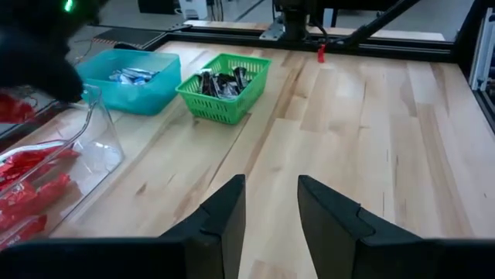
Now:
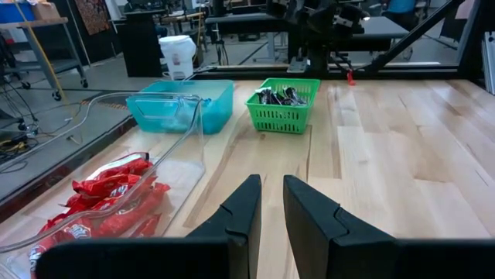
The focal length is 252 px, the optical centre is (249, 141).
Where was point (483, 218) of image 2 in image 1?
hidden
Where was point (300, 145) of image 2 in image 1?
[226, 139]
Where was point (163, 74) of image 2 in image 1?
[176, 11]
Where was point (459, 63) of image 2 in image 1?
[453, 43]
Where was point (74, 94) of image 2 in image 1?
[86, 29]
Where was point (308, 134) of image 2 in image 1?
[242, 125]
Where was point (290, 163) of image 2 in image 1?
[203, 162]
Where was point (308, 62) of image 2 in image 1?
[284, 28]
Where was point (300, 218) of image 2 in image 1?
on the gripper
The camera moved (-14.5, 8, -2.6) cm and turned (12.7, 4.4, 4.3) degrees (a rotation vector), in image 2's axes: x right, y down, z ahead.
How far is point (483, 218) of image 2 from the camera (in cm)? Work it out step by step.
Match in image 1: hidden, so can't triangulate
Estimated depth ≈ 25.6 cm
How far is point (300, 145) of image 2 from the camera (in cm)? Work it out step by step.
Match in image 1: (226, 139)
Lens distortion: small
Without the rotation = (226, 139) rotated by (-12.7, -4.4, -4.3) degrees = (208, 199)
Shift in x = 208 - 300 = -92 px
Pixels from centre = 208 - 249 = -41 px
Depth = (focal length × move right - pixels from centre × move ahead) / shift = (252 × (-14.5) - (-41) × (-2.6)) / (-92) = (-3654 - 106.6) / (-92) = -3760.6 / (-92) = 40.9 cm
